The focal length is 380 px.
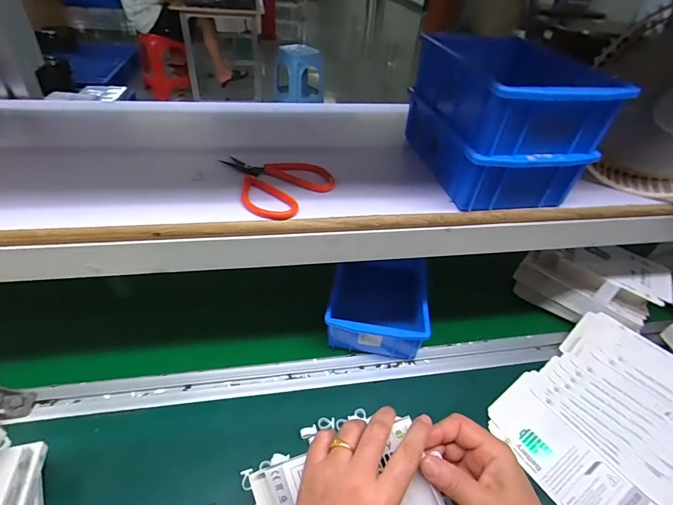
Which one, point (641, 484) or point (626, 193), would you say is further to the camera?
point (626, 193)

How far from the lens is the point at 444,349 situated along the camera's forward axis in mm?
530

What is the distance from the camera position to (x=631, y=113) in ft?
1.454

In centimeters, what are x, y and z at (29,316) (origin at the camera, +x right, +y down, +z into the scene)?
(-51.1, 10.7, 63.0)

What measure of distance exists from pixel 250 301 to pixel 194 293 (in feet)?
0.368

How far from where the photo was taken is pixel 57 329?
0.656m

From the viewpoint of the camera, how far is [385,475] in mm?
279

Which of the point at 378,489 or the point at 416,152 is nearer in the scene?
the point at 378,489

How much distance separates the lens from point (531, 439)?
432 millimetres

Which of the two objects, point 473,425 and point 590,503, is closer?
point 473,425

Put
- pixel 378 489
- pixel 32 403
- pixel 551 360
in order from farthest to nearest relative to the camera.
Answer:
1. pixel 551 360
2. pixel 32 403
3. pixel 378 489

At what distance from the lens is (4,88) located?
19.67 inches

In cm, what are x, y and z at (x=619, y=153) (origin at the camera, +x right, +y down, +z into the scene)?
(35.1, -12.3, 46.9)

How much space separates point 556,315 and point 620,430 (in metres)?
0.183

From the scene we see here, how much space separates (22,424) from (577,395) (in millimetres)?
637

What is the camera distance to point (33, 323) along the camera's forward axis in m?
0.632

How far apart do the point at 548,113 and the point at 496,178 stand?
0.219ft

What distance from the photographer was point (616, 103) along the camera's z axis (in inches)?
12.74

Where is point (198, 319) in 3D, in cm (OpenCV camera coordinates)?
(-26.8, 13.1, 73.6)

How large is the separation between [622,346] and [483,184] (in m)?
0.328

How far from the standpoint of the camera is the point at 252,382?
1.565 ft

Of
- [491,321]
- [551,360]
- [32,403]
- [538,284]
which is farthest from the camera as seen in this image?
[491,321]

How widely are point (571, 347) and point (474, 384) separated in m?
0.151
